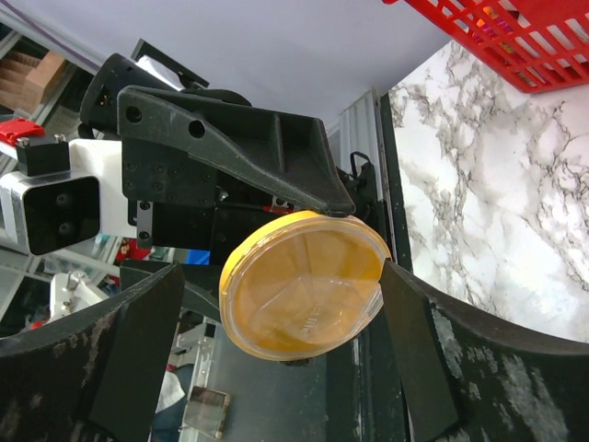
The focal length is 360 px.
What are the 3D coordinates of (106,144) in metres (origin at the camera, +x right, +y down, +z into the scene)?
(-0.109, -0.045, 0.205)

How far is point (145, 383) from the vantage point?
0.356ft

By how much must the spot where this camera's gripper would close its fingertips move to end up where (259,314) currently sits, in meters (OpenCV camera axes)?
(-0.010, 0.020, 0.006)

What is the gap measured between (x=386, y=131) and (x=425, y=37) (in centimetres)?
17.5

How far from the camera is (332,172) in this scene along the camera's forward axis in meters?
0.16

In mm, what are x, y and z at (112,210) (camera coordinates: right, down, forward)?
(-111, -8, 216)

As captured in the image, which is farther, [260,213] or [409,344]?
[260,213]

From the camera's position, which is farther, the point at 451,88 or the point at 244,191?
the point at 451,88

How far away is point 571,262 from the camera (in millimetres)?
332

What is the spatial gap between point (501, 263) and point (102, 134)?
394 mm

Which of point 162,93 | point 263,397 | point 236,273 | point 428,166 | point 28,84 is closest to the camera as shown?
point 236,273

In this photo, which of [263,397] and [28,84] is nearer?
[263,397]

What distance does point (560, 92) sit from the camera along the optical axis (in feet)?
1.33

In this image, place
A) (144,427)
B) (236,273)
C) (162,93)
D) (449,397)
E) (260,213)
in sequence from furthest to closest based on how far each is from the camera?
(260,213) → (162,93) → (236,273) → (144,427) → (449,397)

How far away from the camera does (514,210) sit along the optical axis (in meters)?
0.40

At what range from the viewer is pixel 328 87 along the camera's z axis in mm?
730

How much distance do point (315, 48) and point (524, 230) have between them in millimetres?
482

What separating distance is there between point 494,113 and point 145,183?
1.481ft

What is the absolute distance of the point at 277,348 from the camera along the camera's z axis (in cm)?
16.0

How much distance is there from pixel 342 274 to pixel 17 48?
2615 mm

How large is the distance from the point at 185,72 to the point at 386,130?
13.66 inches

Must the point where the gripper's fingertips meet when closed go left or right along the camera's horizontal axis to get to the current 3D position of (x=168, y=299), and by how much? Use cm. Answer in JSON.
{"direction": "left", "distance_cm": 4.0}

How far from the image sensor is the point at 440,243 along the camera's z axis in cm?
45.5

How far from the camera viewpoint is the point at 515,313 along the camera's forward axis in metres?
0.35

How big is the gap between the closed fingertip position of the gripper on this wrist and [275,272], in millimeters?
4

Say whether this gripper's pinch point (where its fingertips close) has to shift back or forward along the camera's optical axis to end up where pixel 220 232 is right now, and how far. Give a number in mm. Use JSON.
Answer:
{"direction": "forward", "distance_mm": 71}

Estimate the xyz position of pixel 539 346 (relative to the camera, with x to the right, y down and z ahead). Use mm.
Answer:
(42, 21, 61)
